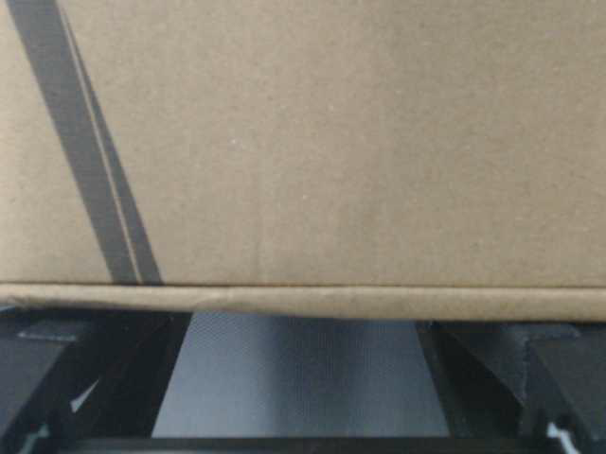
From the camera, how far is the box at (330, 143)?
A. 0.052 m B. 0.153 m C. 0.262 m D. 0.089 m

D

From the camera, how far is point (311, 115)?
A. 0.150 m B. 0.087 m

B

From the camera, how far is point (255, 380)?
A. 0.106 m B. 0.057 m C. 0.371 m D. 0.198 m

D

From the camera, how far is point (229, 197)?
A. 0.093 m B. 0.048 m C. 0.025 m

A

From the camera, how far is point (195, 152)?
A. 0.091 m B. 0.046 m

A

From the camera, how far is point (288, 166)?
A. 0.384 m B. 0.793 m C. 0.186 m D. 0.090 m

D

